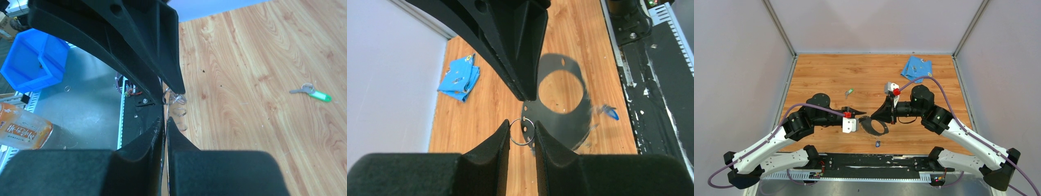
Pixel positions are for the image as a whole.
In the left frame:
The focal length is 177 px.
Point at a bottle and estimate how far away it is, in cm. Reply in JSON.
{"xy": [22, 128], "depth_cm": 45.6}
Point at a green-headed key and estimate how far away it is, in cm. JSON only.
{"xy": [317, 95], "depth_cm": 41.4}
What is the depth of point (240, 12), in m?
0.630
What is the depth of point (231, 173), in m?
0.031
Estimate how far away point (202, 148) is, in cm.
41.9
